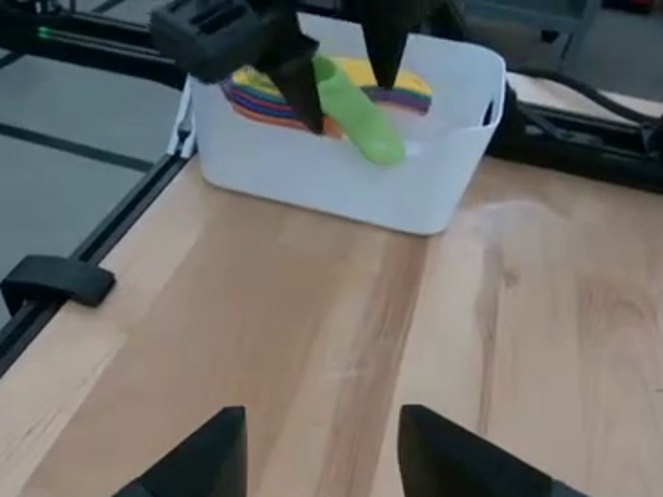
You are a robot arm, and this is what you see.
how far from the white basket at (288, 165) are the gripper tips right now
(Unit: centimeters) It measures 28.8 centimeters.
